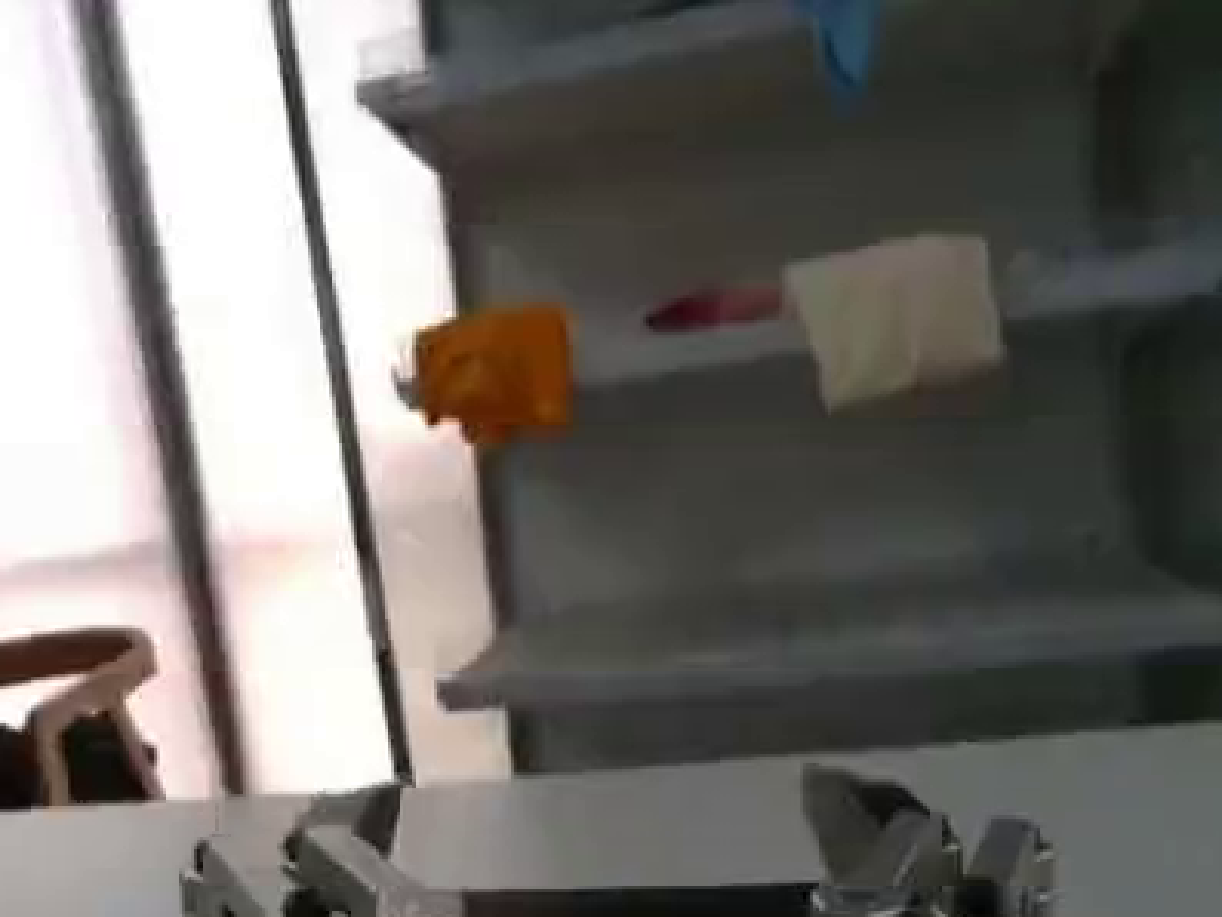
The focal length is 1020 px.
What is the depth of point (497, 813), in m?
0.60
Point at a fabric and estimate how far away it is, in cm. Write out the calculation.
Position in the image: (891, 300)
Opposite edges: (808, 337), (992, 296)
Size in pixels = √((992 − 808)² + (337 − 296)²) = 189 px
True size ≈ 18.8 cm
Distance = focal length × true size / size in pixels = 1020 × 18.8 / 189 = 101.5 cm
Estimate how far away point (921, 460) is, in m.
1.43
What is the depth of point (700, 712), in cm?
151.9
